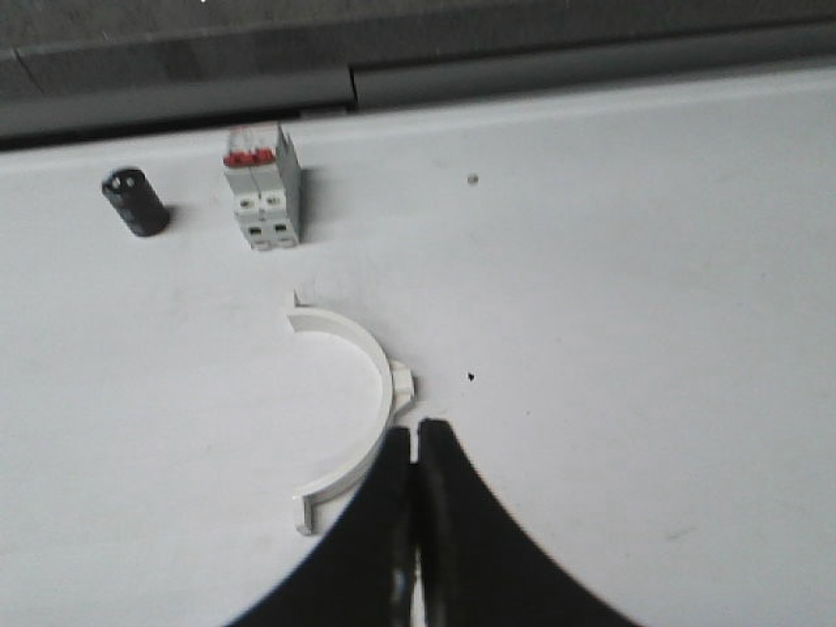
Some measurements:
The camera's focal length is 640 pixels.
(1) width check, the black cylinder vs 0.051 m: is it wider
Solution: no
(2) How far off is the breaker at (263, 175) from the black cylinder at (126, 188)? Report lengths in m. A rough figure will do.
Solution: approx. 0.10 m
(3) How long is the black cylinder from one end to the other? Report lengths in m. A rough figure will do.
Solution: approx. 0.05 m
